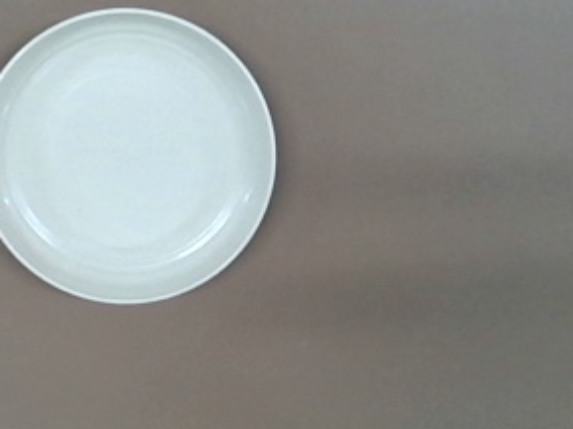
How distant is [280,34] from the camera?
52.1 centimetres

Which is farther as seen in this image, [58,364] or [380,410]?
[380,410]

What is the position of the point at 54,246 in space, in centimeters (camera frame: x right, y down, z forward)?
(-16.0, 2.2, 51.9)

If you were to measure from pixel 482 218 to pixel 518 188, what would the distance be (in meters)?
0.03

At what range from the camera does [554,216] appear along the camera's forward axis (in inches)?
23.31

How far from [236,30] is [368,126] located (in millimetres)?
113

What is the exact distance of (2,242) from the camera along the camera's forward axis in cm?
52.1

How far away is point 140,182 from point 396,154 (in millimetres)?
179

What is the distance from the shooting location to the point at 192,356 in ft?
1.87

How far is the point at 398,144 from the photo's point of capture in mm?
557

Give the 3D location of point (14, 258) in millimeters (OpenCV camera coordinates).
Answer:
(-192, 31, 526)

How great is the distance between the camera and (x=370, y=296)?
0.58 meters

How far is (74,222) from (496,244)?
0.992ft

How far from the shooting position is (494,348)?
2.004ft

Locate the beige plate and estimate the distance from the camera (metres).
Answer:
(124, 156), 0.518 metres

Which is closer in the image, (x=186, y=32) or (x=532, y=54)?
(x=186, y=32)

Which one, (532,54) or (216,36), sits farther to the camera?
(532,54)

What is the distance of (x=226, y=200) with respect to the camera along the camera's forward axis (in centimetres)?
53.5
